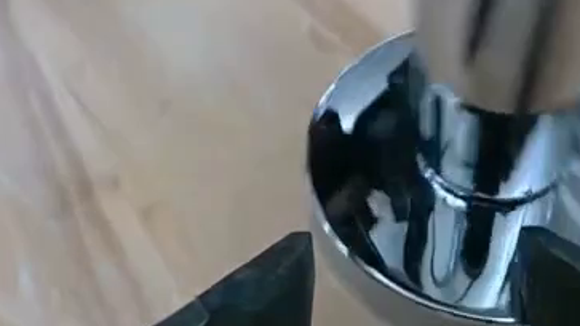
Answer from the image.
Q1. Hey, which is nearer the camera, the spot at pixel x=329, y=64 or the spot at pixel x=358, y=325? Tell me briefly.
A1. The spot at pixel x=358, y=325 is closer to the camera.

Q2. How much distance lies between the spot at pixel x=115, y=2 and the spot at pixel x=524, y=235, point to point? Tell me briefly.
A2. Around 18.9 cm.

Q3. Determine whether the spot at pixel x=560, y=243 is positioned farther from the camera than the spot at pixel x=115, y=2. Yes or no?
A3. No

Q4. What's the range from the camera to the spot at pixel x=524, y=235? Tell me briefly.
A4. 10.4 cm from the camera.

